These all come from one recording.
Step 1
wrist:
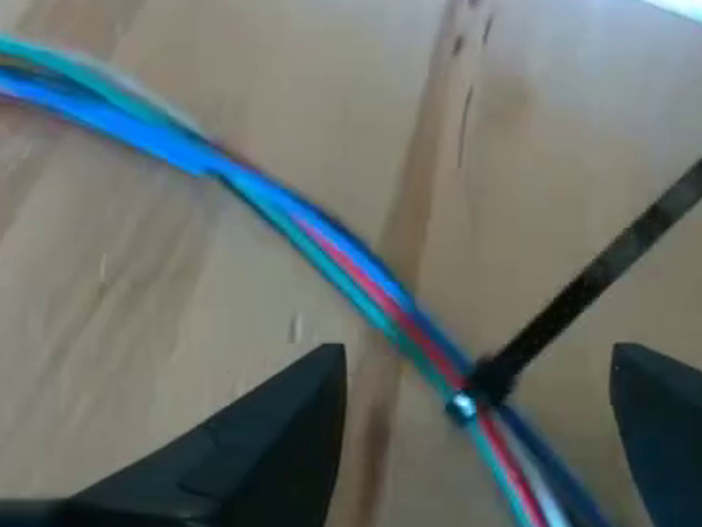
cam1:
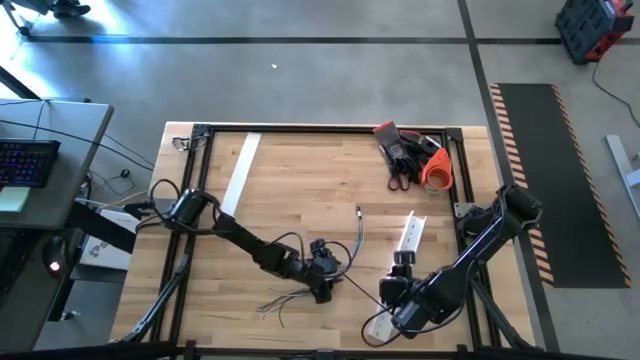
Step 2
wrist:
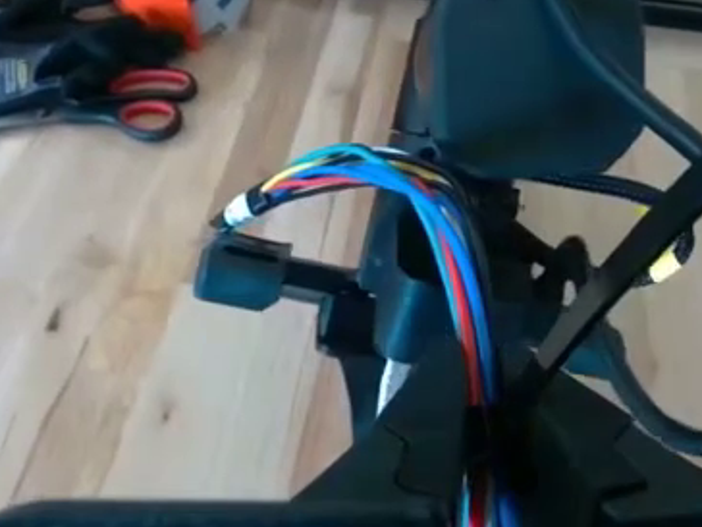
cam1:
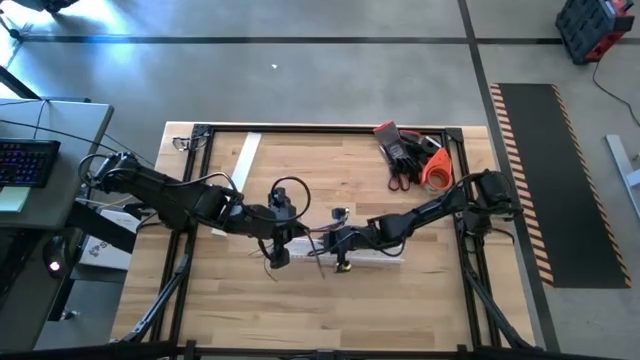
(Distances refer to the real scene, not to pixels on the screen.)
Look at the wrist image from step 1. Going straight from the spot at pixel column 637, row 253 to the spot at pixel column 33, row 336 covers 5 inches.
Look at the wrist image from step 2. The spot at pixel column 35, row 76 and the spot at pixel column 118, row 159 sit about 4 inches from each other.
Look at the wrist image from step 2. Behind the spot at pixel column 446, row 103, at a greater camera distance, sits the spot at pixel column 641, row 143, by 12 inches.
